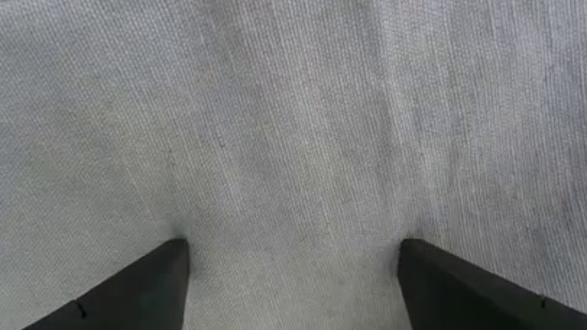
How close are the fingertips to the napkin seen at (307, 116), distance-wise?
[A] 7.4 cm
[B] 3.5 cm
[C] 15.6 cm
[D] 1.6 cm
B
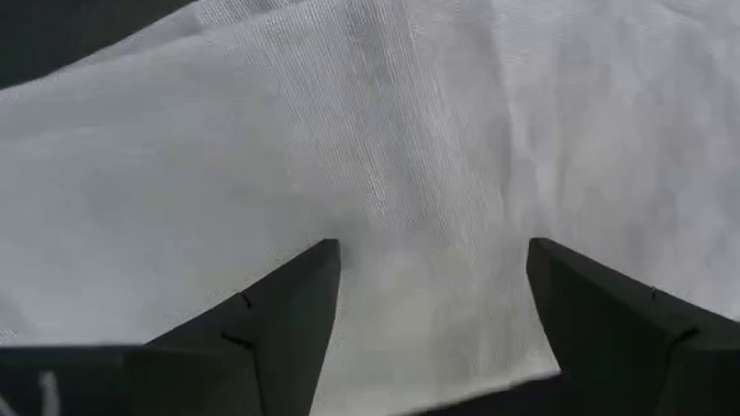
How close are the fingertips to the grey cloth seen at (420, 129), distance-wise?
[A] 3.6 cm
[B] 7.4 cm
A
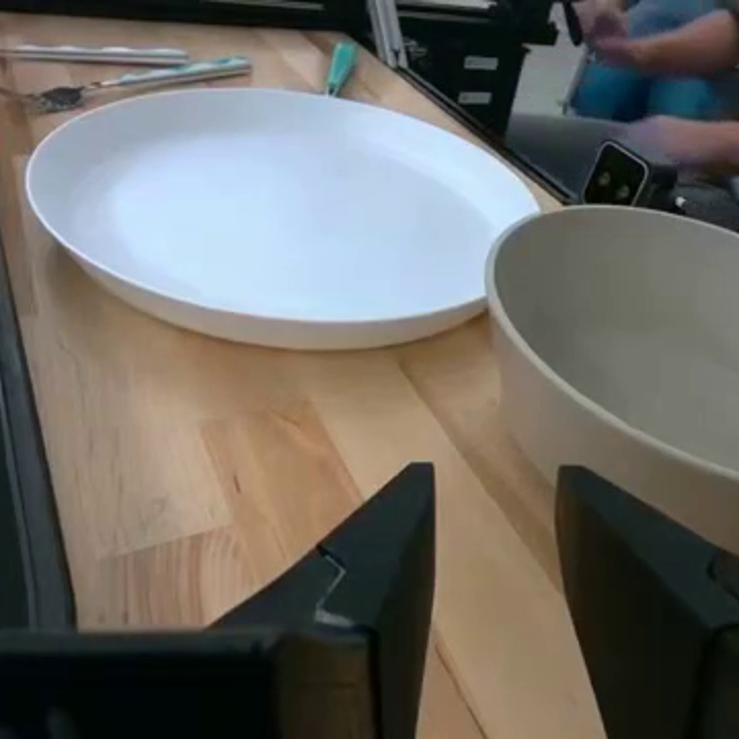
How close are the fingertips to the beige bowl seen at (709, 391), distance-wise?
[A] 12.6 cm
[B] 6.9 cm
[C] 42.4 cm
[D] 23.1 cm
D
